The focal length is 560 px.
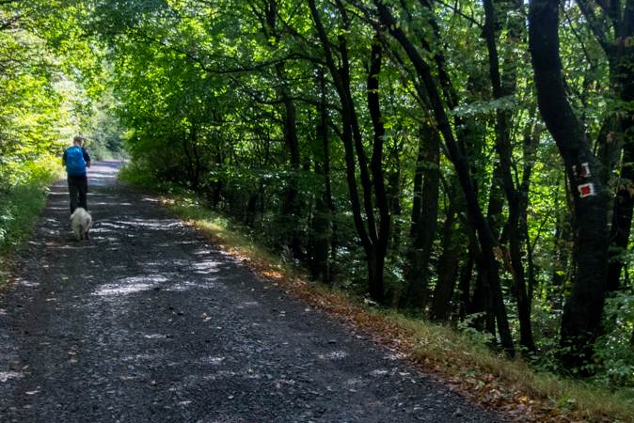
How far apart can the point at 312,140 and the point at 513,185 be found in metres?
8.95

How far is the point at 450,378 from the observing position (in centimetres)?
626

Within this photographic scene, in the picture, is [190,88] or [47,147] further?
[47,147]

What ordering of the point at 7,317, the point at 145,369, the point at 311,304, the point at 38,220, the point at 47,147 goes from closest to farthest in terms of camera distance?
the point at 145,369 → the point at 7,317 → the point at 311,304 → the point at 38,220 → the point at 47,147

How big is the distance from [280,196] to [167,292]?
927cm

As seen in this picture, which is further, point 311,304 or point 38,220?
point 38,220

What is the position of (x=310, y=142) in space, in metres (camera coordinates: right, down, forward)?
(-0.10, -2.03, 16.99)

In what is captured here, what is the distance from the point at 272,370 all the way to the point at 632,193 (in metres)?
5.40

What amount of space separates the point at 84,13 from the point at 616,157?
13869 mm

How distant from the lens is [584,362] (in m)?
6.55

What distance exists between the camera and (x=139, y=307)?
8819 millimetres

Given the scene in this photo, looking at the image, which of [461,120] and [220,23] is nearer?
[461,120]

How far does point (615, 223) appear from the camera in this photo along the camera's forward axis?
828cm

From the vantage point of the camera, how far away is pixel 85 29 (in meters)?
14.0

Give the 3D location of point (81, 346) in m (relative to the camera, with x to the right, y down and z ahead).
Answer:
(-2.78, 1.64, 7.14)

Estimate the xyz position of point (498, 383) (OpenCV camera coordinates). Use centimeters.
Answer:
(203, 193, 599)

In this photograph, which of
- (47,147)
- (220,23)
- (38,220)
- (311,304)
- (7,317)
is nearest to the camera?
(7,317)

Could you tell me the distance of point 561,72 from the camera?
256 inches

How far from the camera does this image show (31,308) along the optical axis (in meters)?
8.61

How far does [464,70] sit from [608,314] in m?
4.73

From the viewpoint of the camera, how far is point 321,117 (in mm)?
15349

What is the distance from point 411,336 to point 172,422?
3.68 m

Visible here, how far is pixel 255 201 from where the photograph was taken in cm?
2298
